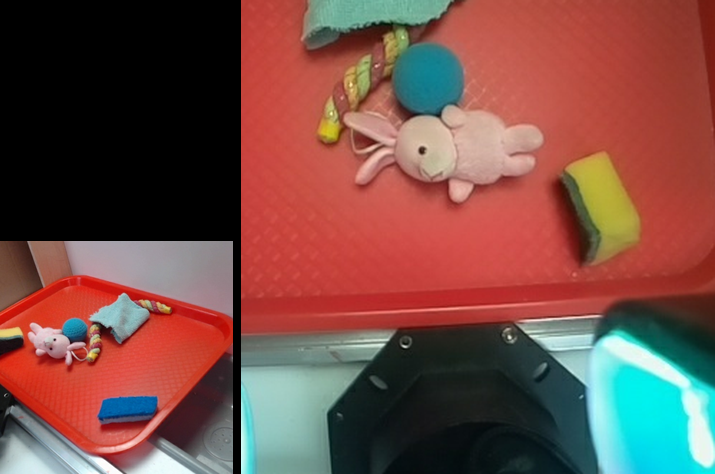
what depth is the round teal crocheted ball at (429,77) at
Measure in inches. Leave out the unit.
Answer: 10.7
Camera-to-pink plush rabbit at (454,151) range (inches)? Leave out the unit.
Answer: 10.8
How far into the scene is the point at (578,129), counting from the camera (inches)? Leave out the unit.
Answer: 11.8
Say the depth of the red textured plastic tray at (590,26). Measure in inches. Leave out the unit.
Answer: 11.9
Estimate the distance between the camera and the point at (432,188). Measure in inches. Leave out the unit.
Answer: 11.3
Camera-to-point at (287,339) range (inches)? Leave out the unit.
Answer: 10.8
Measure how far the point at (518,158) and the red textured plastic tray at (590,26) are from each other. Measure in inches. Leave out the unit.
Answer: 4.0
